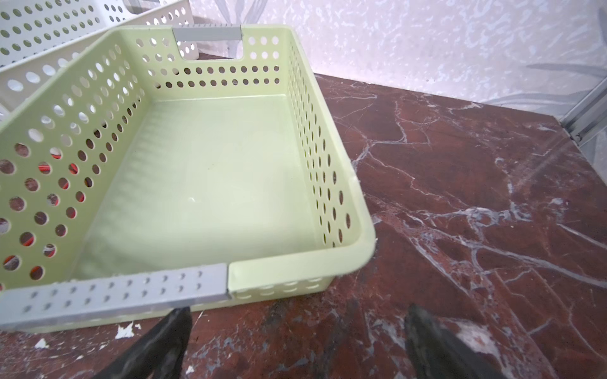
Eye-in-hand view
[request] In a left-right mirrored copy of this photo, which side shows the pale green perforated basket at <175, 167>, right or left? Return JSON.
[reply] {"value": "right"}
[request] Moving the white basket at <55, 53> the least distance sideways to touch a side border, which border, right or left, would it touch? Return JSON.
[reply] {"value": "left"}
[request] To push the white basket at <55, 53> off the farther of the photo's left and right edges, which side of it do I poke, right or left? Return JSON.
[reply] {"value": "left"}
